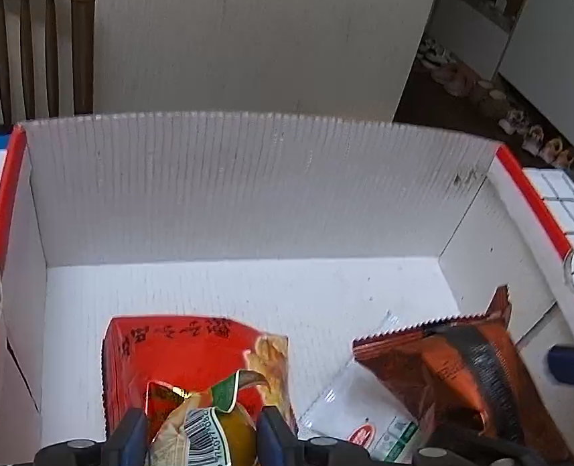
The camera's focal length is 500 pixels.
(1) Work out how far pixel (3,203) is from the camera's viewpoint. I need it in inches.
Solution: 7.0
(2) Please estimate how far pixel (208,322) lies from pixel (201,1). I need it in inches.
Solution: 34.4
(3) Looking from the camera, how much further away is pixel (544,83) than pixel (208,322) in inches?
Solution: 73.7
